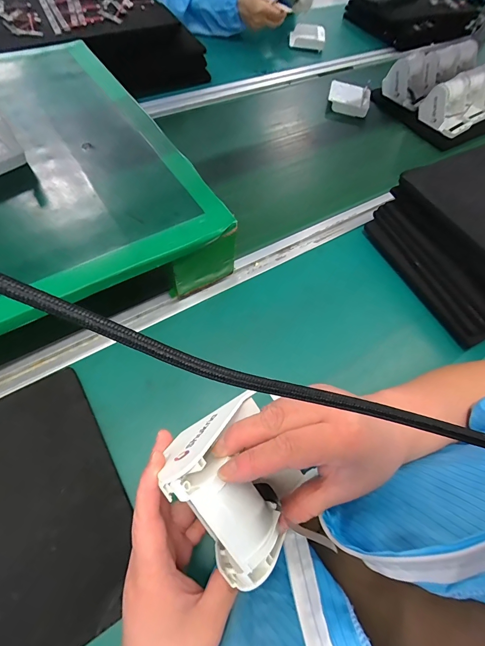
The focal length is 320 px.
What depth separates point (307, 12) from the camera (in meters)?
0.862

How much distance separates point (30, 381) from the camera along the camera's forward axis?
15.24 inches

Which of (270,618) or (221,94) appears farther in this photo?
(221,94)

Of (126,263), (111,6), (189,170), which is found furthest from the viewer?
(111,6)

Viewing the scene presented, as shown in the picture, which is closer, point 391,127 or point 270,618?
point 270,618

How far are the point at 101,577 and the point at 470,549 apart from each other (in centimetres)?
31.0

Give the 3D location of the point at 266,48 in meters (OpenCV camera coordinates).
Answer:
(0.066, -0.754, 0.877)

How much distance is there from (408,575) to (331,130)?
0.788m

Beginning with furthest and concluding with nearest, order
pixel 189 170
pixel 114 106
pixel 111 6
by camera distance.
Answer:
pixel 111 6
pixel 114 106
pixel 189 170

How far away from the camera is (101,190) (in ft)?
1.352

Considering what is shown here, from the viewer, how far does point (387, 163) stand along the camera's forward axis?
27.18 inches

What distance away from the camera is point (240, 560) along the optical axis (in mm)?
197

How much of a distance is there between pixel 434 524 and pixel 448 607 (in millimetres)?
41

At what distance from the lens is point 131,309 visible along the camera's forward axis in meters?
0.459

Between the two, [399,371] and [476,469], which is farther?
[399,371]

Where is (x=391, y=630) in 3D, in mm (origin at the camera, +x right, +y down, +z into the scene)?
(82, 168, 175)

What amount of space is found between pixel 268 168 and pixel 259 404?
1.881ft

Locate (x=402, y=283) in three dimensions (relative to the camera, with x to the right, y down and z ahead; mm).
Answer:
(259, -65, 513)

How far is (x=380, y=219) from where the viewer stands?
0.538 m

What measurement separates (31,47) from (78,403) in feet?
2.015

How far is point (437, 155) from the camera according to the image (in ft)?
2.265

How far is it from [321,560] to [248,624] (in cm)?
6.5

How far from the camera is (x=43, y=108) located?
47.0cm
